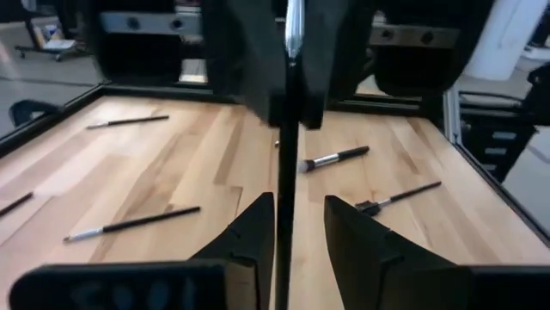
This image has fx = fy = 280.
1. In a photo editor, should I drag the dark-handled makeup brush at pixel (375, 206) left or right to bring it horizontally closer to the thin dark stick at pixel (20, 201)?
Left.
2. If a robot sorting these two by position mixed up its rule and ordered them left-to-right instead of right-to-left, which comes first, the dark-handled makeup brush at pixel (375, 206) or the thin dark stick at pixel (20, 201)?
The thin dark stick.
